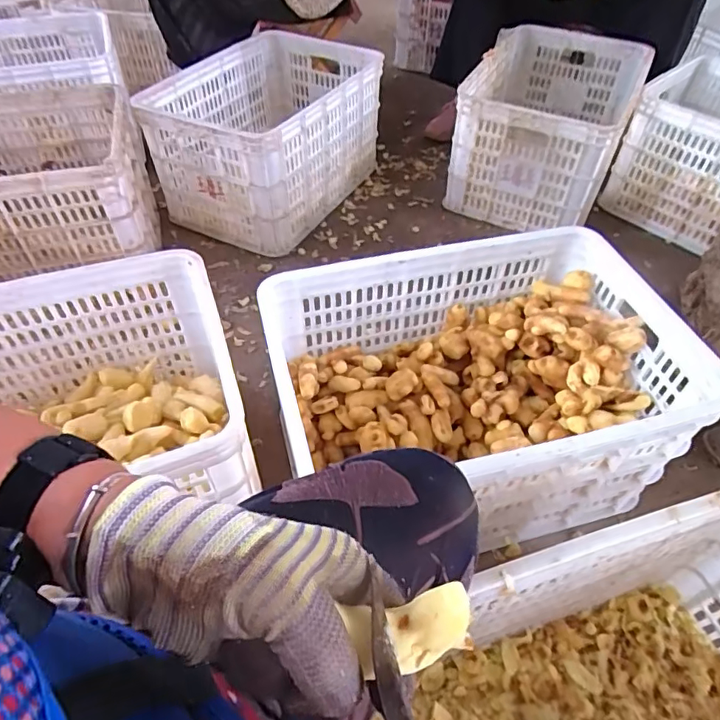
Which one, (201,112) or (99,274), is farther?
(201,112)

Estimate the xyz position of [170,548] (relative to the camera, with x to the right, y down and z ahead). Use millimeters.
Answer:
(-77, 76, 213)

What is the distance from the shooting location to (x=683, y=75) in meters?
1.246

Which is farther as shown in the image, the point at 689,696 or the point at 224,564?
the point at 689,696

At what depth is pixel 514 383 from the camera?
81.4 cm

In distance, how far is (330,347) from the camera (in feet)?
2.773

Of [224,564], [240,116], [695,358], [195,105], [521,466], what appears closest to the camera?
[224,564]

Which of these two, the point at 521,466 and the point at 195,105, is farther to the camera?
the point at 195,105

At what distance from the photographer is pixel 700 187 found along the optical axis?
3.809 ft

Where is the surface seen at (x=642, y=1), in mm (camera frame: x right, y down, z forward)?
(696, -881, 1291)

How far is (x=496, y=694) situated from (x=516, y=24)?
1.566 metres

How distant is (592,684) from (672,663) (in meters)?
0.105

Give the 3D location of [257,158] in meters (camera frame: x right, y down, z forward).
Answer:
(-0.199, -0.390, 1.014)

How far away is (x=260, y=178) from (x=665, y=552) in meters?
0.923

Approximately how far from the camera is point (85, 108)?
45.68 inches

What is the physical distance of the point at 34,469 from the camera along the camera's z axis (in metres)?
0.242

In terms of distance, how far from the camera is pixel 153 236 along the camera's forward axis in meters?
1.113

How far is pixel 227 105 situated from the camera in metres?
1.302

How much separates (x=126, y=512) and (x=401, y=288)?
24.54 inches

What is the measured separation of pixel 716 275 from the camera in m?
0.990

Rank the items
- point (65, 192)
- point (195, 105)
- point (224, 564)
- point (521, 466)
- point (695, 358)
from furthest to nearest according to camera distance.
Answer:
1. point (195, 105)
2. point (65, 192)
3. point (695, 358)
4. point (521, 466)
5. point (224, 564)

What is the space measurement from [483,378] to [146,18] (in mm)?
1303

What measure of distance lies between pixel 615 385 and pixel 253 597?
0.703m
